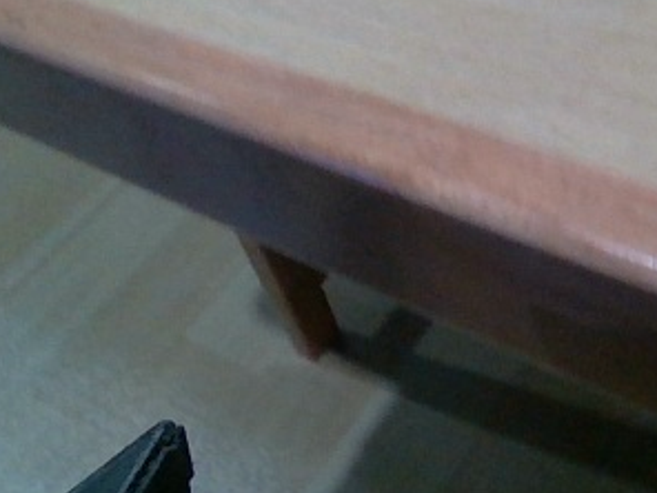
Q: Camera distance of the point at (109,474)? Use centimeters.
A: 9.1 centimeters
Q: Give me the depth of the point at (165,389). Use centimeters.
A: 104.2 centimeters
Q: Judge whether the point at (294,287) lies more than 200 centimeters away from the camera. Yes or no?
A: no
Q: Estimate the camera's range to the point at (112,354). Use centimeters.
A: 109.7 centimeters
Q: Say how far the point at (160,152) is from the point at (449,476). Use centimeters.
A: 72.4 centimeters
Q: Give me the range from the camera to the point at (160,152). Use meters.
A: 0.222 meters
